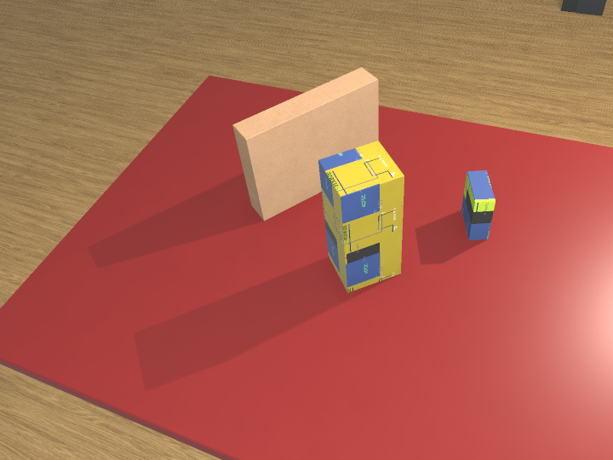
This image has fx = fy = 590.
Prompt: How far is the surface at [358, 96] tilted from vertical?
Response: 0°

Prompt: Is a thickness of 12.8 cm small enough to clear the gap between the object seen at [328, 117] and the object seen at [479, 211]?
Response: yep

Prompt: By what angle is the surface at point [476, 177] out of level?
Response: 0°

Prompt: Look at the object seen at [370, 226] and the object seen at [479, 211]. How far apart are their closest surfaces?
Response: 13.3 cm

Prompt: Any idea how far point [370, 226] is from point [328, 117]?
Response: 24.0 cm

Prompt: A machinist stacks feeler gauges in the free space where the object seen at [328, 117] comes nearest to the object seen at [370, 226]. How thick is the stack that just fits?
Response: 13.7 cm

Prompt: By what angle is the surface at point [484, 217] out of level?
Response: 90°

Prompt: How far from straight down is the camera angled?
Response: 42°

